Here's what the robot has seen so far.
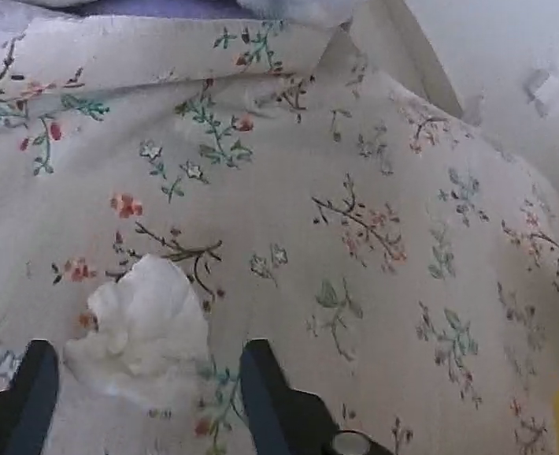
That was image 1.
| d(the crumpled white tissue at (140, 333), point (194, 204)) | 6 centimetres |
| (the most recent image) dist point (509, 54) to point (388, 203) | 98 centimetres |
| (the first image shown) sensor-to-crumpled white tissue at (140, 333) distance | 13 centimetres |
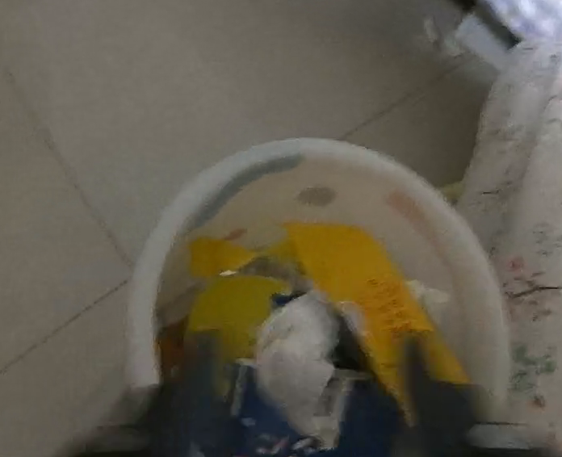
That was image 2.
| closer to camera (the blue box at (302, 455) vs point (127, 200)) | the blue box at (302, 455) |
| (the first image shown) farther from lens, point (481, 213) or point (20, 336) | point (481, 213) |
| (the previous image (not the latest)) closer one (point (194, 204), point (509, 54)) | point (194, 204) |
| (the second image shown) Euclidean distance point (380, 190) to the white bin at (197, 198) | 10 centimetres |
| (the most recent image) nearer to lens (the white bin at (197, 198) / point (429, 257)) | the white bin at (197, 198) |
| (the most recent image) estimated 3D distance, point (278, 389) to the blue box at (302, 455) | 4 centimetres |
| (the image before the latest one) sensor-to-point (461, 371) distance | 20 centimetres |
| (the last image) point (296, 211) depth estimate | 28 centimetres |
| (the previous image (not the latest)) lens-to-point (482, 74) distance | 106 centimetres |
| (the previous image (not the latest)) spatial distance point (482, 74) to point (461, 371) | 104 centimetres |
